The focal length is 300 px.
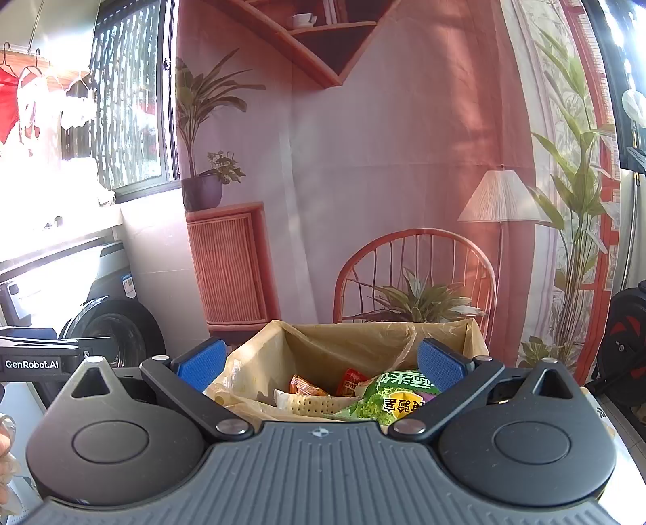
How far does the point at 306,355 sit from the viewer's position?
1.468 ft

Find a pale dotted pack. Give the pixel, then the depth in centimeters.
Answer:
(307, 404), 33.1 centimeters

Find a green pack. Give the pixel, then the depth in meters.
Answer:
(388, 394), 0.271 meters

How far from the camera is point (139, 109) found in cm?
116.0

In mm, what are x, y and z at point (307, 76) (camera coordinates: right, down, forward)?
(-26, -409, 562)

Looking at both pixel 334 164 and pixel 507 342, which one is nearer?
pixel 334 164

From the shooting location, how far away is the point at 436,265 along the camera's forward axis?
2.123ft

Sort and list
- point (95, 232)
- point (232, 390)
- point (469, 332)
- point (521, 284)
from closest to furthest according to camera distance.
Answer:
point (232, 390), point (469, 332), point (521, 284), point (95, 232)

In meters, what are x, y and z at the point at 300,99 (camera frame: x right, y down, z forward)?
(-0.043, -0.356, 0.578)

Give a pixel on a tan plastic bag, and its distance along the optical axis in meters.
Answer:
[363,343], 0.419 meters

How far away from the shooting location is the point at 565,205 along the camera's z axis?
579mm

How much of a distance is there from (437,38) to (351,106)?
280 mm

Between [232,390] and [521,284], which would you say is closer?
[232,390]

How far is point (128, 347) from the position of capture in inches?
38.77

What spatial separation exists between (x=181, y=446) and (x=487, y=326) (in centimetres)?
78.8

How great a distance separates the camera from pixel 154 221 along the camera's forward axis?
3.371ft

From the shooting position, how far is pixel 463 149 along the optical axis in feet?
1.879

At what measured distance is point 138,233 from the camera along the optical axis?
1.045 meters

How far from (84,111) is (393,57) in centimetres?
127.1

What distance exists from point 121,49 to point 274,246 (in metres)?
1.584
